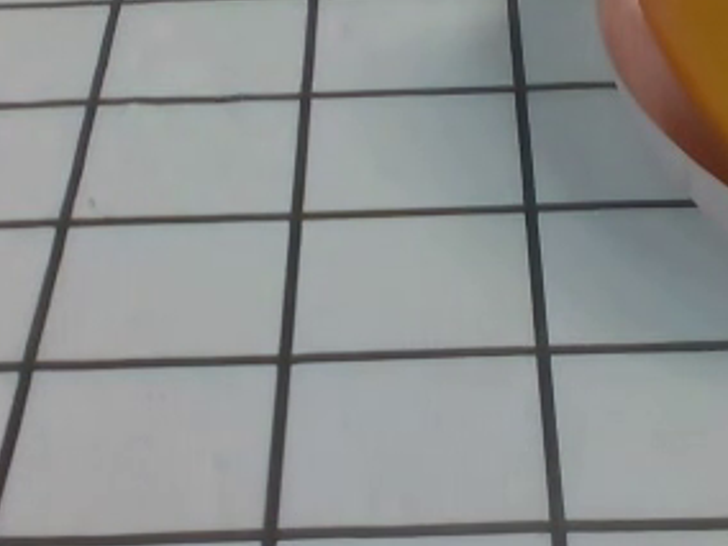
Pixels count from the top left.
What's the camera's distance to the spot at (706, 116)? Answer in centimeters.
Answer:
Approximately 29.4 cm
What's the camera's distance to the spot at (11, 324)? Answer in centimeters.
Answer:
Approximately 30.7 cm
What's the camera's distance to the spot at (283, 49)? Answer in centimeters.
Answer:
Approximately 36.4 cm
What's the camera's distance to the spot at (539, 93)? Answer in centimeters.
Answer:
Approximately 34.5 cm
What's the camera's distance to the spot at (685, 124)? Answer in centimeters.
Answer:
Approximately 30.4 cm
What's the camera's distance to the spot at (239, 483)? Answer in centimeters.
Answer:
Approximately 27.5 cm
